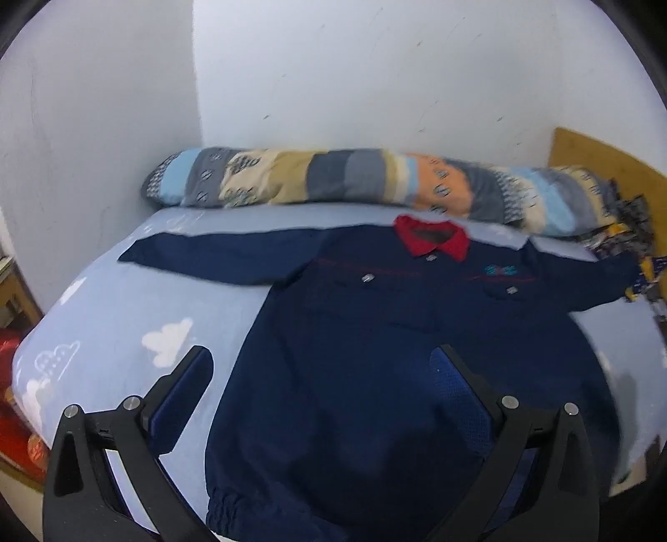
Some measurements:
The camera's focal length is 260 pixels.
The real-world distance between the point at (x=468, y=336) and the point at (x=284, y=119) is approximately 111.9 cm.
When the point at (x=231, y=249) and the point at (x=362, y=94) are compared by camera distance, the farther is the point at (x=362, y=94).
The vector from the point at (x=231, y=249) to the point at (x=264, y=297) has a length of 17.8 cm.
The distance of the point at (x=396, y=69) from the point at (x=217, y=79) is about 82.2 cm.
